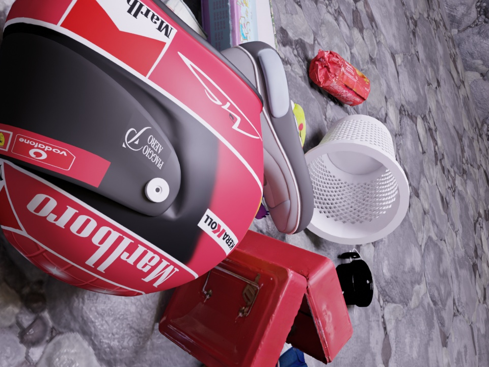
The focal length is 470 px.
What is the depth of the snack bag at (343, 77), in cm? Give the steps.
Opposite edges: (312, 58), (366, 98)
Actual size ≈ 14.4 cm
Size in pixels = √((366 - 312)² + (98 - 58)²) = 67 px
Depth = focal length × actual size / size in pixels = 470 × 14.4 / 67 = 101.0 cm
